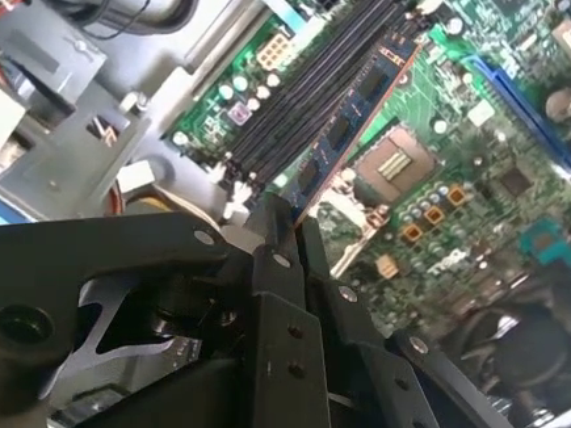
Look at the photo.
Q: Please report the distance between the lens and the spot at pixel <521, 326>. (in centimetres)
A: I'd estimate 30.3 cm.
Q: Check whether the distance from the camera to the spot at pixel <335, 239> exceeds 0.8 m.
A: nope
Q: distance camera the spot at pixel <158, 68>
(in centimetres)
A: Close to 32.1 cm.
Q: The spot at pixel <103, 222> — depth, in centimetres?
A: The depth is 9.6 cm.
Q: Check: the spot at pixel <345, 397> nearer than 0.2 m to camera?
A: yep
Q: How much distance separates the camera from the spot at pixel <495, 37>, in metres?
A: 0.306 m or so.
